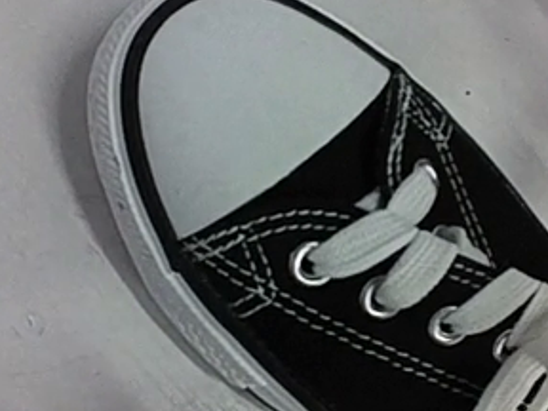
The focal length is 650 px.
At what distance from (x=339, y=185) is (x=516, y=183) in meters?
0.09

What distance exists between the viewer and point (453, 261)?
5.30 inches

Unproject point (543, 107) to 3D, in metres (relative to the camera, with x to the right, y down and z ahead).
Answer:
(0.096, -0.035, 0.215)

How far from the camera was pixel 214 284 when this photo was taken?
13.3cm

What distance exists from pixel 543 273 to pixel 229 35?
0.10 metres

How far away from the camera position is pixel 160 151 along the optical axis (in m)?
0.13

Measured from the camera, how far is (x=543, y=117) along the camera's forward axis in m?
0.21

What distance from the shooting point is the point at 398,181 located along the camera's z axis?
146mm

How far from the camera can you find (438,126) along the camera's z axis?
0.521 feet

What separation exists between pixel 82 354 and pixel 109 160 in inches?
1.91

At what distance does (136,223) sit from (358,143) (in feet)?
0.17

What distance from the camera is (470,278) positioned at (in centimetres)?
13.5

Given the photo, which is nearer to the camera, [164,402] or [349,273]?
[349,273]

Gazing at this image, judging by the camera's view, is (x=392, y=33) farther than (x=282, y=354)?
Yes

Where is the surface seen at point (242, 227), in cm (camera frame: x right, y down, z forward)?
(-0.6, 0.4, 12.9)

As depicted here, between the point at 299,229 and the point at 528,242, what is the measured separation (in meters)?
0.07

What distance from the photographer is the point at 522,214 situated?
6.56 inches

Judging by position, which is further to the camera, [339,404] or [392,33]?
[392,33]

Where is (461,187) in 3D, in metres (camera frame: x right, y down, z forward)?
(0.047, -0.004, 0.159)

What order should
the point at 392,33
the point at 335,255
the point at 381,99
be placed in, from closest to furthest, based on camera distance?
1. the point at 335,255
2. the point at 381,99
3. the point at 392,33

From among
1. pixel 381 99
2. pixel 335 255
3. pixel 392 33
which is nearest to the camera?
pixel 335 255

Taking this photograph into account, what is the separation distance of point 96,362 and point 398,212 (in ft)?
0.26

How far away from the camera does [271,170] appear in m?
0.13
